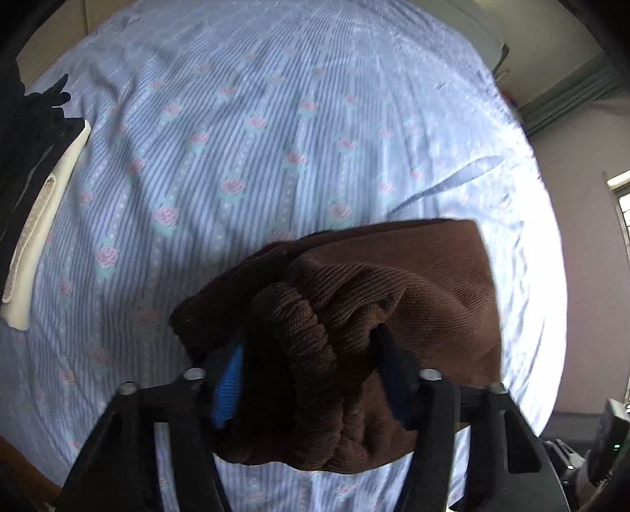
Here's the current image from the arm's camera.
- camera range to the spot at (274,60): 9.8 in
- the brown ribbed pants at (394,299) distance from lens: 4.3 in
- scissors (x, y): not in this picture
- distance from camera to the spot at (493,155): 15.6 in
